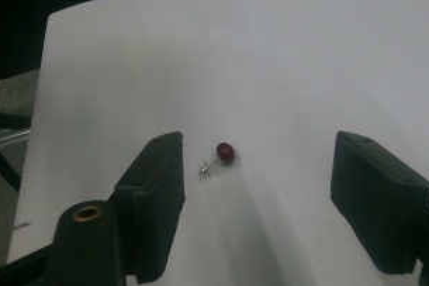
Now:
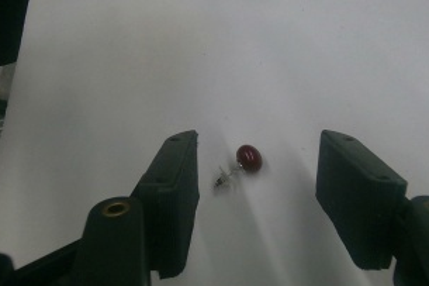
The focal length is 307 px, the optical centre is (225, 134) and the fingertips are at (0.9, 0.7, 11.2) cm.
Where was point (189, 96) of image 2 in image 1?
[183, 105]
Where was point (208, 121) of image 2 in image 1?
[200, 125]
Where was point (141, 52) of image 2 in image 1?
[143, 71]
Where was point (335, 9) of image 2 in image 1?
[305, 37]
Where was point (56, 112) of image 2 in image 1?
[74, 119]
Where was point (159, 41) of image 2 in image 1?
[158, 62]
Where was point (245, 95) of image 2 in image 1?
[228, 104]
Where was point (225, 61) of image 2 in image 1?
[214, 77]
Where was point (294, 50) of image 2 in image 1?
[270, 69]
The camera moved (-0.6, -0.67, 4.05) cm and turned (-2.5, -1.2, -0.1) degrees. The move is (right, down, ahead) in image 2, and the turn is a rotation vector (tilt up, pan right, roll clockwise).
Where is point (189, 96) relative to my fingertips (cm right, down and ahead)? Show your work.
In image 1: (183, 105)
Lens distortion: small
Without the rotation = (183, 105) rotated by (2.5, 1.2, 0.1) degrees = (189, 91)
Disparity in y = 91 - 96 = -5 px, too small to triangulate
Depth ≈ 15.1 cm
Right of the camera = (x - centre x) · depth / focal length = (189 - 225) · 15.1 / 307 = -1.8 cm
Down from the camera = (y - centre y) · depth / focal length = (96 - 134) · 15.1 / 307 = -1.9 cm
Offset = (right, down, depth) - fingertips = (-1.8, -1.9, 15.1) - (0.9, 0.7, 11.2) = (-2.7, -2.6, 3.9) cm
Between the fingers? no
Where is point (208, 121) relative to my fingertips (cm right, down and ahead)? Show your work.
In image 1: (200, 125)
Lens distortion: small
Without the rotation = (200, 125) rotated by (2.5, 1.2, 0.1) degrees = (206, 112)
Disparity in y = 112 - 121 = -9 px, too small to triangulate
Depth ≈ 14.1 cm
Right of the camera = (x - centre x) · depth / focal length = (208 - 225) · 14.1 / 307 = -0.8 cm
Down from the camera = (y - centre y) · depth / focal length = (121 - 134) · 14.1 / 307 = -0.6 cm
Offset = (right, down, depth) - fingertips = (-0.8, -0.6, 14.1) - (0.9, 0.7, 11.2) = (-1.7, -1.3, 2.9) cm
Between the fingers? no
